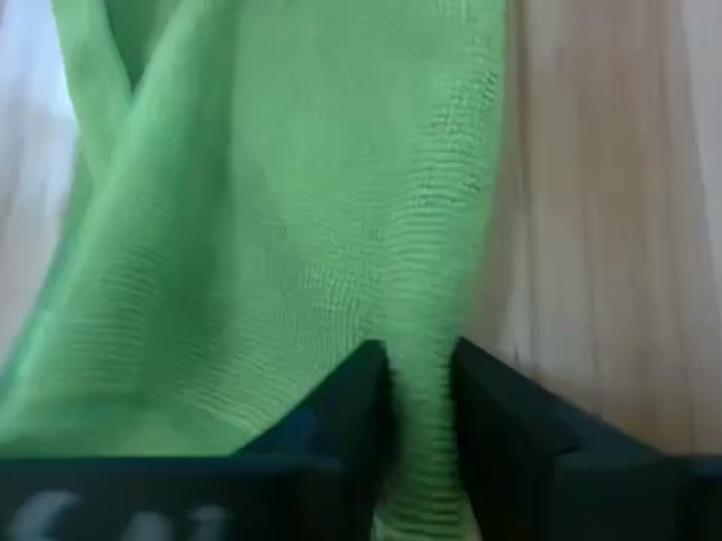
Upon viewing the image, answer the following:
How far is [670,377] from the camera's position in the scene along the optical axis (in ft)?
0.27

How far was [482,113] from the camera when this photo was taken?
0.334 ft

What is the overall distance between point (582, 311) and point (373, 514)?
0.171 feet

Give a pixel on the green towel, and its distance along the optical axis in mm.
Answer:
(418, 323), 99 mm

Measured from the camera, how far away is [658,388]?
81 millimetres

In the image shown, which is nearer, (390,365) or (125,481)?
(125,481)

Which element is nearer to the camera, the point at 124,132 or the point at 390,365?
the point at 390,365

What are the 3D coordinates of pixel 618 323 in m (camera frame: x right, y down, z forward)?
(0.045, 0.009, 0.084)

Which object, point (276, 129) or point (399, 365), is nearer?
point (399, 365)

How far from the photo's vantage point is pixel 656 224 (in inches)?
3.35

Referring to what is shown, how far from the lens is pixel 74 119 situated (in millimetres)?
171

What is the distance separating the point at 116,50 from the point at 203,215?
0.240 ft

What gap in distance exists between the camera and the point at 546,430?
63 millimetres

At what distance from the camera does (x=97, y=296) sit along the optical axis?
126mm

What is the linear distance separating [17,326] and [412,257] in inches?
5.78

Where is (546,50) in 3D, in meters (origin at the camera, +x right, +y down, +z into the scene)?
(0.038, -0.045, 0.098)

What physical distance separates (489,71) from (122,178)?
98 millimetres

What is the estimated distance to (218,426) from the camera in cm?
12.0
